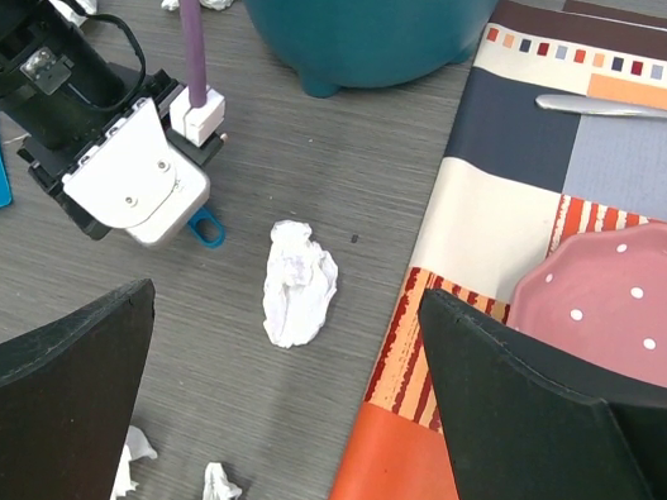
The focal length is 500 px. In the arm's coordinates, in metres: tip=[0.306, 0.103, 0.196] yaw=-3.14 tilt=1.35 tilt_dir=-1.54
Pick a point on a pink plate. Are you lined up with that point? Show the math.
Pink plate: at (611, 299)
Going straight down, the gripper lands at: (325, 394)
Gap right in the image ≈ 0.179 m
Gap up in the image ≈ 0.053 m
Image right, in the arm's axes = (cos(yaw), sin(yaw)) = (cos(-3.14), sin(-3.14)) = (-1.000, -0.002)
Image up, in the arm's axes = (-sin(yaw), cos(yaw)) = (0.002, -1.000)
Move = gap right · image right + gap up · image up = 0.179 · (-1.000, -0.002) + 0.053 · (0.002, -1.000) = (-0.179, -0.053) m
Goal = tip + move = (0.306, 0.103) + (-0.179, -0.053) = (0.127, 0.050) m
Length of the move = √((-0.179)² + (-0.053)²) = 0.187 m
Lined up (within 0.02 m)? 0.187 ≥ 0.02, so no
